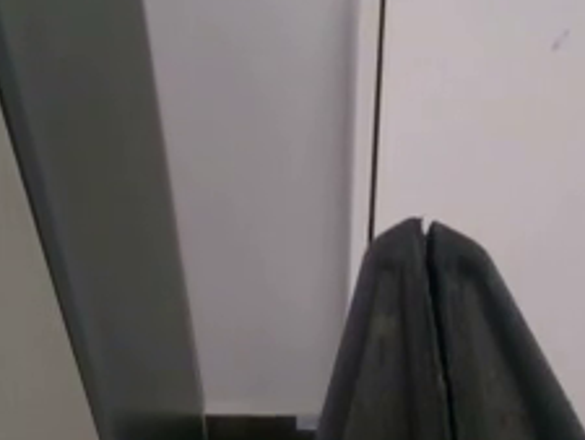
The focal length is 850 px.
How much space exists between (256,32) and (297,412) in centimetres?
44.8

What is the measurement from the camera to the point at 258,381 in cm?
90.0

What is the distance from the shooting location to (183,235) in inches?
30.64

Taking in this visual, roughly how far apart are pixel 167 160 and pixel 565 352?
37.4 cm

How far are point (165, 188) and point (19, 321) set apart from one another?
0.810 feet

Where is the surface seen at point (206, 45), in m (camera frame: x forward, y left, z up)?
(0.655, 0.064, 0.127)

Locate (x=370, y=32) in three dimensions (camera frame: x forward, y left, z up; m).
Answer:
(0.365, -0.032, 0.077)

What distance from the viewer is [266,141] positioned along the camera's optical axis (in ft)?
2.320

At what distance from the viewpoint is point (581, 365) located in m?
0.494

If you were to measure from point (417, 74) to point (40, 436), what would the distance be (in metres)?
0.351

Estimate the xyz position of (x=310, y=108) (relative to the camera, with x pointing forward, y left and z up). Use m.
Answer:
(0.684, -0.013, 0.086)

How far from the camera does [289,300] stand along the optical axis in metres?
0.821

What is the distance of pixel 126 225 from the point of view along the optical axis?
586 mm

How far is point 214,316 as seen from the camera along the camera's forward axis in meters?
0.841

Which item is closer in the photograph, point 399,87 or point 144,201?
point 399,87

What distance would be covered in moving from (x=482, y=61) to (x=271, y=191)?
387 mm

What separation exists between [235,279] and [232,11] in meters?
0.266

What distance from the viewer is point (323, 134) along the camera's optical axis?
2.292 ft

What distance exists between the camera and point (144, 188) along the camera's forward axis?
640mm
